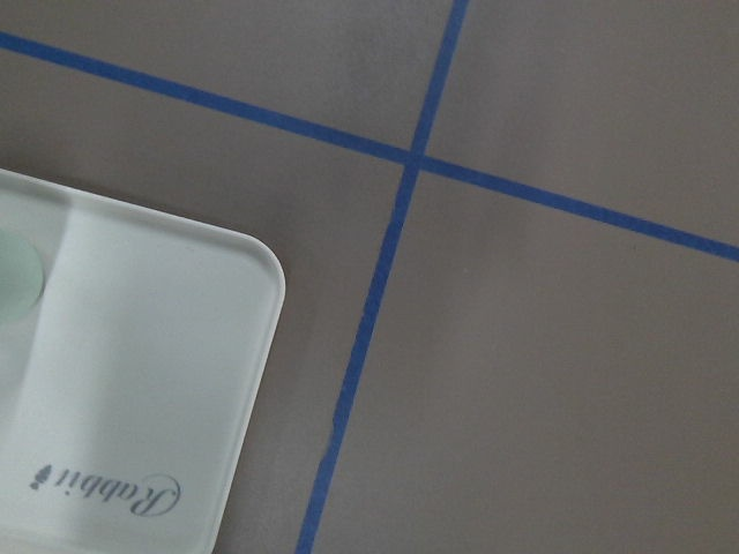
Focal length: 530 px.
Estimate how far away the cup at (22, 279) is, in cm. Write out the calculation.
True size ≈ 4.8 cm
Opposite edges: (22, 239), (22, 317)
Size in pixels = 317 - 239 = 78 px
Depth = focal length × true size / size in pixels = 530 × 4.8 / 78 = 32.6 cm
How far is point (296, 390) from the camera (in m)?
0.34
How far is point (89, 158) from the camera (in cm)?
33.4
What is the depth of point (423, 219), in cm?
35.3
